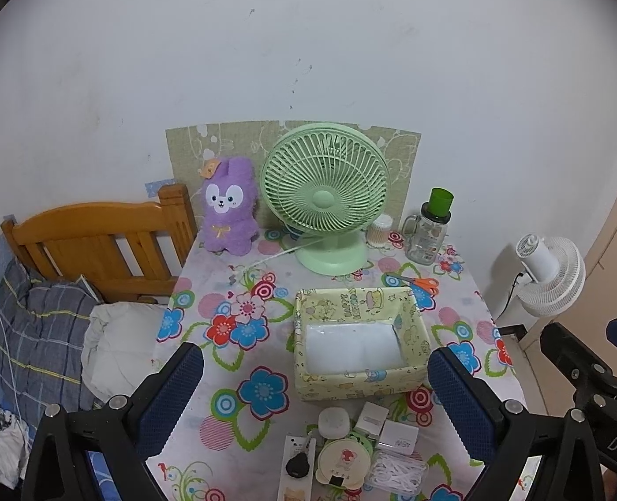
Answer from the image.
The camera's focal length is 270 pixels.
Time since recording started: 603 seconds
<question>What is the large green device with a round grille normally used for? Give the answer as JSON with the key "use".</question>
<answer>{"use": "blowing air to cool people or a room"}</answer>
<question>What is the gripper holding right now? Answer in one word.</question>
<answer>Nothing</answer>
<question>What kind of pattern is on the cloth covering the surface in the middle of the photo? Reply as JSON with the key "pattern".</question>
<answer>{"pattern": "floral"}</answer>
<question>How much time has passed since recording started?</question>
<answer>603 seconds have passed since recording started.</answer>
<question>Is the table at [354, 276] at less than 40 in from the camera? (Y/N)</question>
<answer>Y</answer>
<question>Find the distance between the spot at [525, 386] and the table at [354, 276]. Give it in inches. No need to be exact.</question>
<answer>approx. 53 in</answer>
